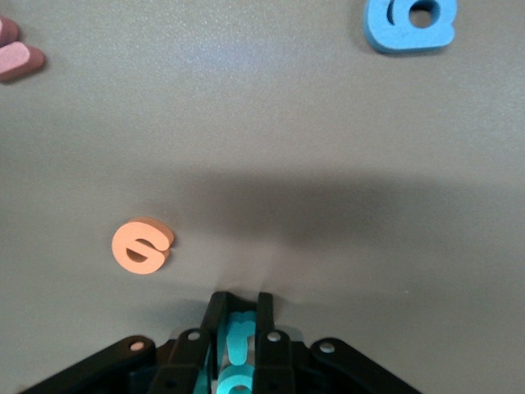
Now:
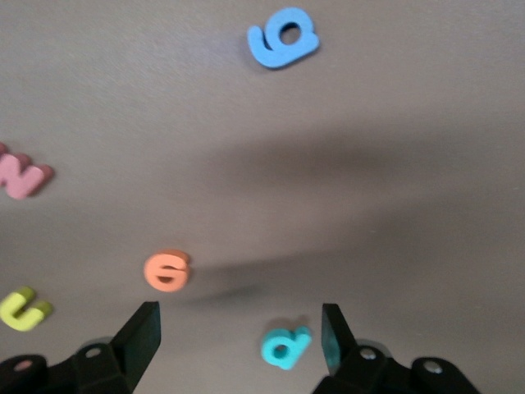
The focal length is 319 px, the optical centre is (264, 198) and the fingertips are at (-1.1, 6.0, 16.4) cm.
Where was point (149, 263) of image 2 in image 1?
[125, 230]
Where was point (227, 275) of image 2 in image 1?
[212, 270]
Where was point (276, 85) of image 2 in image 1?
[373, 73]
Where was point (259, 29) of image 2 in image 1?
out of view
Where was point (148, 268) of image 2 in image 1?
[121, 236]
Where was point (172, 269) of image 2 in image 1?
[149, 246]
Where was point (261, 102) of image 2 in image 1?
[346, 85]
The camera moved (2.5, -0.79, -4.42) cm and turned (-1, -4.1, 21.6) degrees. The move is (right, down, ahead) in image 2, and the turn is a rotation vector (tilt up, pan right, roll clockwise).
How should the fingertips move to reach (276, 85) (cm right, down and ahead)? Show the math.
Match in image 1: (373, 73)
Lens distortion: small
Corrected for the turn = (373, 73) rotated by (1, 4.1, -21.6) degrees = (343, 27)
Disparity in x = 343 - 276 = 67 px
Pixels from centre = 343 - 264 = 79 px
Depth = (focal length * move right - pixels from centre * move ahead) / disparity = (319 * 2.5 - 79 * (-4.42)) / 67 = (797.5 - (-349.18)) / 67 = 1146.68 / 67 = 17.1 cm
Right of the camera = (x - centre x) * depth / focal length = (276 - 264) * 17.1 / 319 = 0.6 cm
Down from the camera = (y - centre y) * depth / focal length = (85 - 198) * 17.1 / 319 = -6.1 cm
Offset = (right, down, depth) - fingertips = (0.6, -6.1, 17.1) - (-1.1, 6.0, 16.4) = (1.7, -12.1, 0.7) cm
Between the fingers? no
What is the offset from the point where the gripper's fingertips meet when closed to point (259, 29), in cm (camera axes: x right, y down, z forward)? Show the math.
Match in image 1: out of view, so can't triangulate
Depth ~ 15.6 cm
Right of the camera = (x - centre x) * depth / focal length = (259 - 264) * 15.6 / 319 = -0.2 cm
Down from the camera = (y - centre y) * depth / focal length = (29 - 198) * 15.6 / 319 = -8.3 cm
Offset = (right, down, depth) - fingertips = (-0.2, -8.3, 15.6) - (-1.1, 6.0, 16.4) = (0.9, -14.3, -0.8) cm
Between the fingers? no
